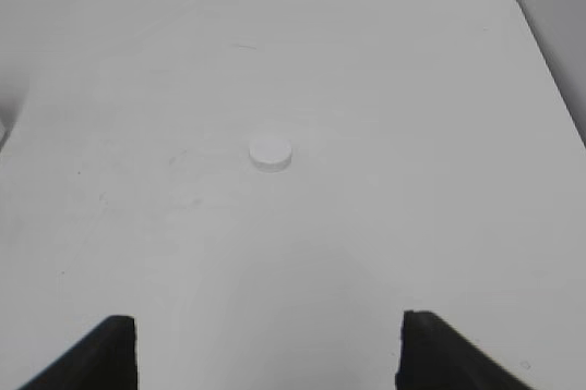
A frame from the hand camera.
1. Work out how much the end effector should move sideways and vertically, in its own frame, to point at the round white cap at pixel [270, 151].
6 millimeters to the right / 53 millimeters down.
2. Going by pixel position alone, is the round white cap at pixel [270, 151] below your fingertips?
No.
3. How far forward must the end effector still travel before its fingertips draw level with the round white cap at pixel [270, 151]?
About 373 millimeters.
